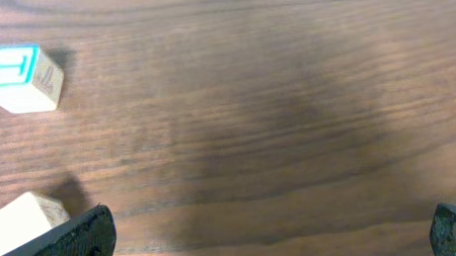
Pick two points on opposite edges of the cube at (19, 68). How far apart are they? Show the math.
Physical span ≈ 4.2 cm
Endpoints: (17, 45), (23, 111)
Apparent span = √((23 − 17)² + (111 − 45)²) = 66 px
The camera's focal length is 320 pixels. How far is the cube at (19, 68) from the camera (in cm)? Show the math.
Distance from the camera = focal length × physical span / apparent span = 320 × 4.2 / 66 = 20.4 cm
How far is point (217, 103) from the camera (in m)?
0.220
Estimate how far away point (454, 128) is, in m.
0.217
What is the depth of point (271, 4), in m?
0.262
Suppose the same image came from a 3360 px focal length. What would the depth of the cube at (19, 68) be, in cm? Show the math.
Distance from the camera = focal length × physical span / apparent span = 3360 × 4.2 / 66 = 213.8 cm
